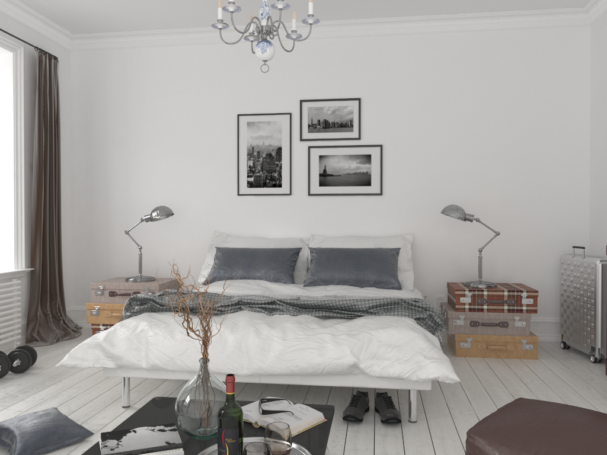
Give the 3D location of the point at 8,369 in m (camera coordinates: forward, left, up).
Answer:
(3.72, 2.09, -1.01)

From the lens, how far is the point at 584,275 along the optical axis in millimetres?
4218

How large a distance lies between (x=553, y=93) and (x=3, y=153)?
5.02m

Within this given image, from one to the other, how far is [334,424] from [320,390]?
57 cm

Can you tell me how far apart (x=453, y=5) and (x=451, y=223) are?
6.43 ft

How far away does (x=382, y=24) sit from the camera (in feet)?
16.4

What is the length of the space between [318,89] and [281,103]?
1.24 ft

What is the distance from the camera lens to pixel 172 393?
339cm

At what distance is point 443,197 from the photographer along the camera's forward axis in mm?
4987

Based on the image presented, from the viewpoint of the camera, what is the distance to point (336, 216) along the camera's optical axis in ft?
16.8

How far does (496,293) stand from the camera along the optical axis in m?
4.24

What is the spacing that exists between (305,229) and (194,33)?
7.41ft

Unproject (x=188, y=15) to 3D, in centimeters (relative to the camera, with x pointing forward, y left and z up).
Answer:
(490, 108, 198)

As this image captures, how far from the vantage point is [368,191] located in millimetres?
5074

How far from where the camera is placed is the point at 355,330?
115 inches

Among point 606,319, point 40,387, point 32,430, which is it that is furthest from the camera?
point 606,319

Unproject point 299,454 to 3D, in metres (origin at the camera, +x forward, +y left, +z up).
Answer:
(1.78, 0.02, -0.77)

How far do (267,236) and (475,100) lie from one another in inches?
93.4

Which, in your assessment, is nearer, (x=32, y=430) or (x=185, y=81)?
(x=32, y=430)

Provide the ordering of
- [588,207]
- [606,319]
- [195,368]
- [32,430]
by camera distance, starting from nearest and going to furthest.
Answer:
[32,430]
[195,368]
[606,319]
[588,207]

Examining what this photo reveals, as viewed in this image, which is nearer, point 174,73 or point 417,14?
point 417,14

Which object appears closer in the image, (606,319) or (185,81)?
(606,319)

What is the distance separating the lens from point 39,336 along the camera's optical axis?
15.6 feet
